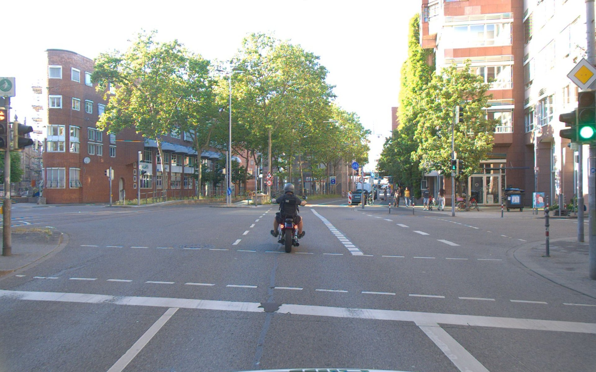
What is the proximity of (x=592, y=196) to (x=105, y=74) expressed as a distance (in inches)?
1653

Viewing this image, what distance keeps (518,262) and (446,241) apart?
3.92m

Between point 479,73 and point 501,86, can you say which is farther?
point 479,73

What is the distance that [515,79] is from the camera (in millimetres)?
43037

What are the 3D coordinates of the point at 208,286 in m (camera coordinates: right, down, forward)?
(-1.45, 1.52, 7.74)

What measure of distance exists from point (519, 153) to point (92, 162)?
50.5 metres

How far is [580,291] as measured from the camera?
7848 mm

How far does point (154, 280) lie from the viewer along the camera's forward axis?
832cm

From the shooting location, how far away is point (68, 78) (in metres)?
60.4

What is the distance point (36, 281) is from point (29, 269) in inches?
57.2

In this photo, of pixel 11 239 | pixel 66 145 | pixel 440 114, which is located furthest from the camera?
pixel 66 145

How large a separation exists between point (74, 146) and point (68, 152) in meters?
8.17

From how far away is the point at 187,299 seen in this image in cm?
688

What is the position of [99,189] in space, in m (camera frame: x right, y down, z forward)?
(-26.76, 0.79, 66.01)

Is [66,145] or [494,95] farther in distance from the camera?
[66,145]

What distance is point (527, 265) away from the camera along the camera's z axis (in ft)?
33.7

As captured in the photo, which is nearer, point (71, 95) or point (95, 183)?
point (71, 95)

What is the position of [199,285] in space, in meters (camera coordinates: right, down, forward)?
(-1.63, 1.54, 7.88)

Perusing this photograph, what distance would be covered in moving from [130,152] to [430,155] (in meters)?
51.1

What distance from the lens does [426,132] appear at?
38.2 metres

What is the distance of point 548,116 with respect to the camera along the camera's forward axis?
120 feet

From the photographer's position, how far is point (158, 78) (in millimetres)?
48847

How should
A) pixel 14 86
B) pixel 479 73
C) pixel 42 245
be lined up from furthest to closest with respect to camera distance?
pixel 479 73
pixel 42 245
pixel 14 86
